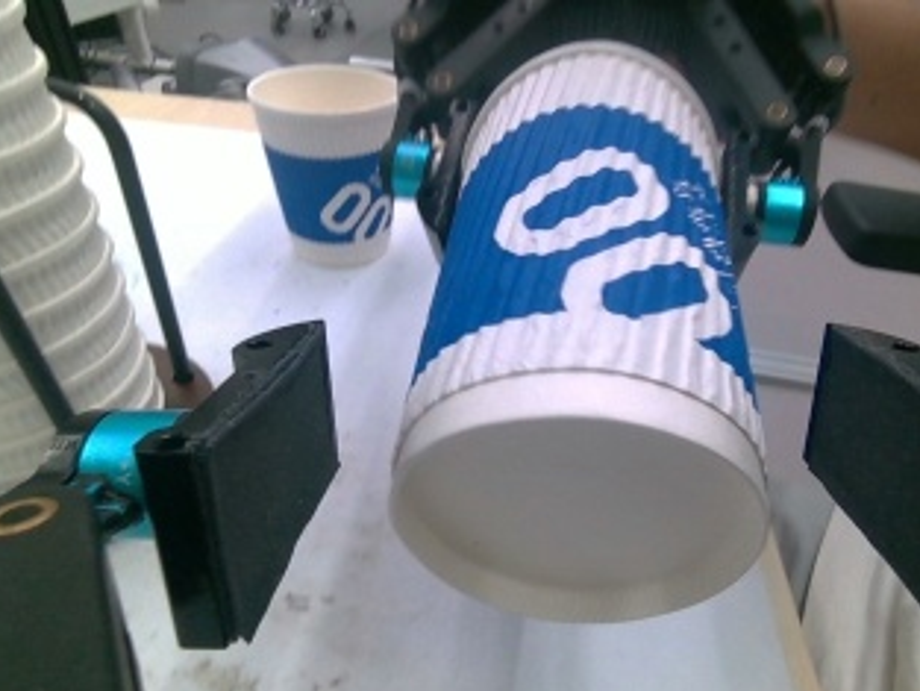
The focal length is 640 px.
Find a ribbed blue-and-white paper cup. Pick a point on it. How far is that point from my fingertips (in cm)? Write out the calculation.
Where the fingertips would meet: at (569, 394), depth ~ 11.4 cm
Ribbed blue-and-white paper cup: at (577, 504), depth ~ 9.7 cm
Forward = object depth - fingertip depth = 9.7 - 11.4 = -1.7 cm
Right of the fingertips ~ 0.0 cm
Down from the fingertips ~ 1.6 cm
Total distance = sqrt(forward**2 + right**2 + down**2) = sqrt((-1.7)**2 + 0.0**2 + 1.6**2) = 2.3 cm
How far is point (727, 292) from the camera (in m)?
0.110
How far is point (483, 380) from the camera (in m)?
0.092
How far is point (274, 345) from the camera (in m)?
0.093
